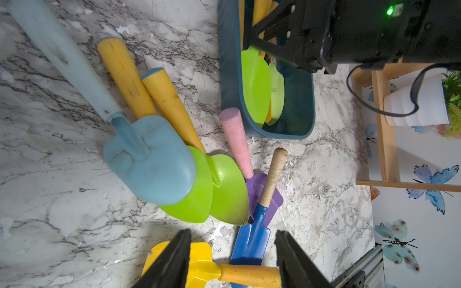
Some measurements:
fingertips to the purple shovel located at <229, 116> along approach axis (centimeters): 11
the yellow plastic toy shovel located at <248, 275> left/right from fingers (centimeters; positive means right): 2
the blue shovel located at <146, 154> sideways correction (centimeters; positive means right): -8
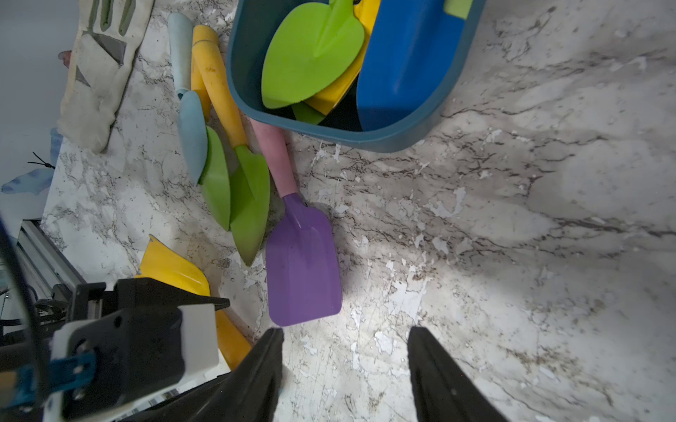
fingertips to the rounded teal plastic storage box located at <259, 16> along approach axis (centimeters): 16
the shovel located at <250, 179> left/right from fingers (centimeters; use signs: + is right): -9
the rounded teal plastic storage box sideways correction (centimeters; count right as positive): -6
